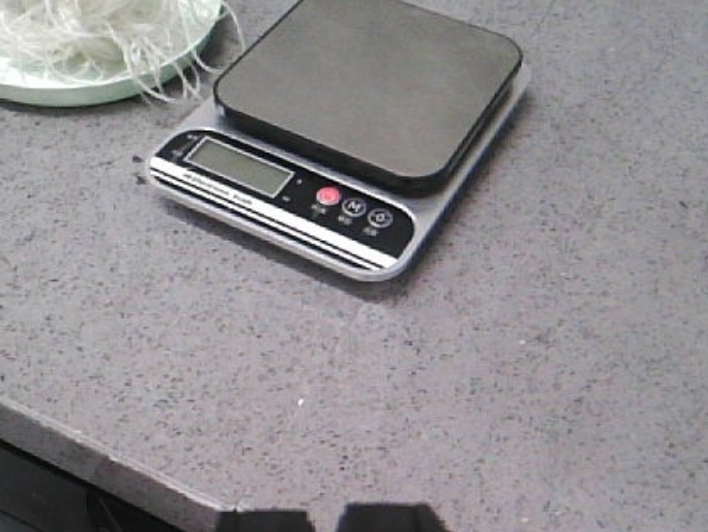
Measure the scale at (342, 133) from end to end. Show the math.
True span ≈ 14.1 cm
Endpoints: (233, 64), (465, 180)
Span in pixels = √((465 − 233)² + (180 − 64)²) = 259 px
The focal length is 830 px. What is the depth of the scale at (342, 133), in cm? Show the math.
Depth = focal length × true span / span in pixels = 830 × 14.1 / 259 = 45.2 cm
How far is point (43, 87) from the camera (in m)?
0.46
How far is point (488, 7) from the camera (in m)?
0.57
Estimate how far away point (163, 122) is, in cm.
48.0
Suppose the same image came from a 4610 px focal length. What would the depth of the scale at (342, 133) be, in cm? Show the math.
Depth = focal length × true span / span in pixels = 4610 × 14.1 / 259 = 251.0 cm
